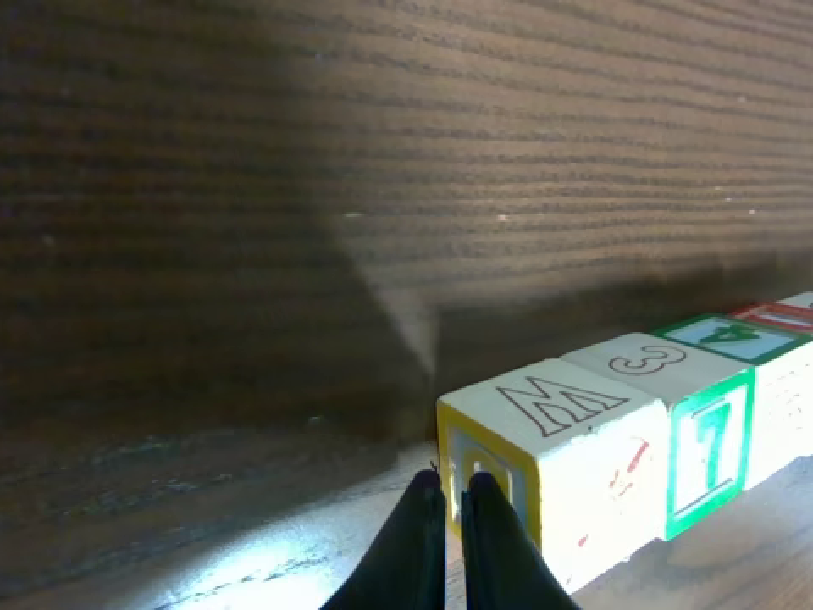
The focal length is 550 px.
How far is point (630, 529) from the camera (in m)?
0.09
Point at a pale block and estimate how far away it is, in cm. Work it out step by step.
Pixel: (773, 348)
Edge pixels: (722, 315), (800, 452)
Size in the image = √((800 - 722)² + (452 - 315)²) = 158 px
Real size ≈ 3.7 cm
Depth = focal length × real size / size in the image = 550 × 3.7 / 158 = 12.9 cm
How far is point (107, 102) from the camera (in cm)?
6.9
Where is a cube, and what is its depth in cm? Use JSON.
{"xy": [705, 383], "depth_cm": 10.2}
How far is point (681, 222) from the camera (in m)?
0.14
